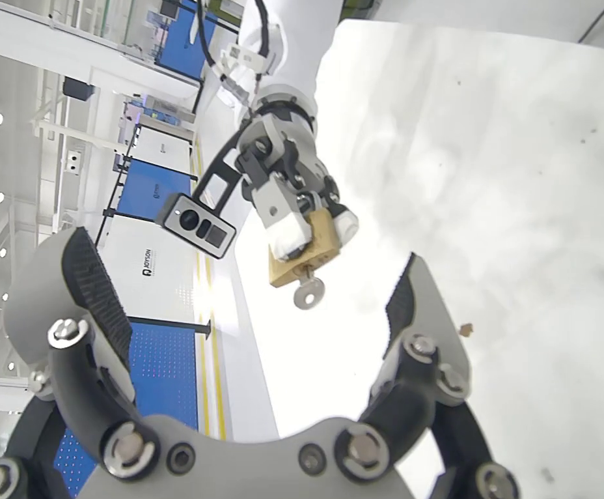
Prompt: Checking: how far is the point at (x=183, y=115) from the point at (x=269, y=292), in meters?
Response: Just about 5.884 m.

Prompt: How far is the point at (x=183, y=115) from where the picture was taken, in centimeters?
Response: Close to 546.5 cm.

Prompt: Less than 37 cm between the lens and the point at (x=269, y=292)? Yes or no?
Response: no

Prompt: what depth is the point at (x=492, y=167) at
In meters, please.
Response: The depth is 0.310 m.

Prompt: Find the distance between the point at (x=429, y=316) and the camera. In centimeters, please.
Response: I'd estimate 10.2 cm.

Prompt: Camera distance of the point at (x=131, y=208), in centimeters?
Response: The point at (x=131, y=208) sits about 341.5 cm away.

